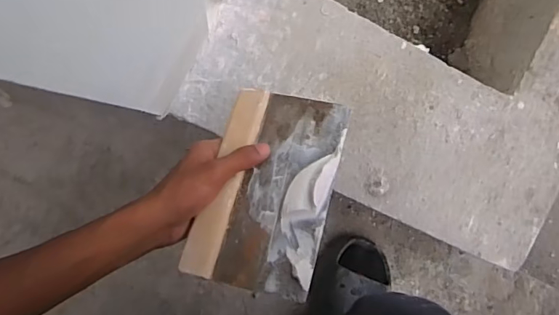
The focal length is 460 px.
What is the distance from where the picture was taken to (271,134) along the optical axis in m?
0.451

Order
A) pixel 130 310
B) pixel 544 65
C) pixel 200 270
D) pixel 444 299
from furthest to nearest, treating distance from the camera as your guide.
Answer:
pixel 444 299, pixel 130 310, pixel 544 65, pixel 200 270

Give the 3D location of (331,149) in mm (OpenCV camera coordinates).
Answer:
(50, -8, 438)

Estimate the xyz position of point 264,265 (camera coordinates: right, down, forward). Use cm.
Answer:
(-1.3, 9.3, 39.5)

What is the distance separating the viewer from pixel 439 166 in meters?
0.578

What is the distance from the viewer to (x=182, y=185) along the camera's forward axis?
15.47 inches

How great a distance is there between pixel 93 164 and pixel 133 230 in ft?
0.983

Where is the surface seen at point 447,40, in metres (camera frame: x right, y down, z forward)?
(0.291, -0.203, 0.801)

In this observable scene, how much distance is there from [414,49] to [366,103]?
0.292ft

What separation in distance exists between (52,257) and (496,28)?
2.235ft

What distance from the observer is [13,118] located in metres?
0.622

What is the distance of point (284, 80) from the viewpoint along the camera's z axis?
541mm

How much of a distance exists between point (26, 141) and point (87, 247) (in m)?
0.340

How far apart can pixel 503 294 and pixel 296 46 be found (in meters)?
0.558

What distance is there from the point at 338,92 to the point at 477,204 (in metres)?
0.231

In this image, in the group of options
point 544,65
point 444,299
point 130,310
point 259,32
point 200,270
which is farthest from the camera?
point 444,299

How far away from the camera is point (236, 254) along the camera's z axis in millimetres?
402

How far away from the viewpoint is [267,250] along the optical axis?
40.1 centimetres

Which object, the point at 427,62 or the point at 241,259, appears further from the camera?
the point at 427,62

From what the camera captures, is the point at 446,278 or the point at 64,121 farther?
the point at 446,278

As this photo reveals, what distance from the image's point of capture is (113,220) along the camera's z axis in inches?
14.86

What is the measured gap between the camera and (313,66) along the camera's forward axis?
1.788 feet

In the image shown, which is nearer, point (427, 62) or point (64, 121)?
point (427, 62)
